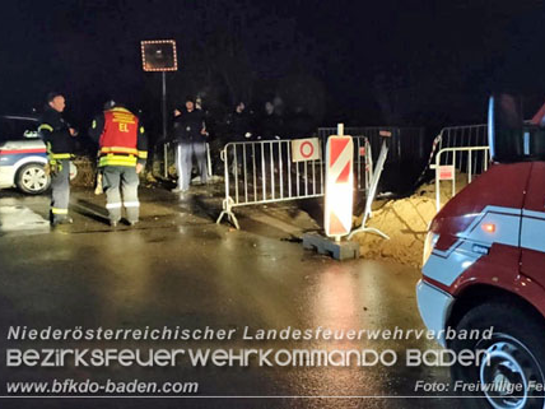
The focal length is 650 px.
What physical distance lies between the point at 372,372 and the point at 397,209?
3989mm

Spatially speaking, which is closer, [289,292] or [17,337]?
[17,337]

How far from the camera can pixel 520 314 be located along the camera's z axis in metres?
3.17

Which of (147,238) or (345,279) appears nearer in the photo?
(345,279)

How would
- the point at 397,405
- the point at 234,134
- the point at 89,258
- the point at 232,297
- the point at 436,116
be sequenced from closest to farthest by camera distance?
the point at 397,405 → the point at 232,297 → the point at 89,258 → the point at 234,134 → the point at 436,116

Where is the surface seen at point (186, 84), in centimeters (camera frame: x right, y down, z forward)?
(-287, -401, 2178)

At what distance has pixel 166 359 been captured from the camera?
4.74 meters

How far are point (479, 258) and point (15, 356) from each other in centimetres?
343

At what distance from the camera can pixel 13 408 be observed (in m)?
4.09

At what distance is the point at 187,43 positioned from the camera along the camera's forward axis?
885 inches

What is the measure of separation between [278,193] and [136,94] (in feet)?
41.9

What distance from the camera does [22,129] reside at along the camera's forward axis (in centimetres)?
1285

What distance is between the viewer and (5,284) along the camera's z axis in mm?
6607

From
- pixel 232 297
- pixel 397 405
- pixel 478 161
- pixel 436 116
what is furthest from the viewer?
pixel 436 116

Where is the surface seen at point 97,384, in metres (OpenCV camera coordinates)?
(-1.18, 1.21, 4.39)

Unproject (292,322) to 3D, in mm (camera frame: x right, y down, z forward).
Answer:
(165, 983, 5372)

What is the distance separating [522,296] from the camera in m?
3.07

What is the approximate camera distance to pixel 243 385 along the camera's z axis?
4.32m

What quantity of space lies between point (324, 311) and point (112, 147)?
4453 millimetres

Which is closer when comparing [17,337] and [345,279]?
[17,337]

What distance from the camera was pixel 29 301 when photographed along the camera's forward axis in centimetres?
606

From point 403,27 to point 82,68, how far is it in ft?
46.7

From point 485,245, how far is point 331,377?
5.18 feet
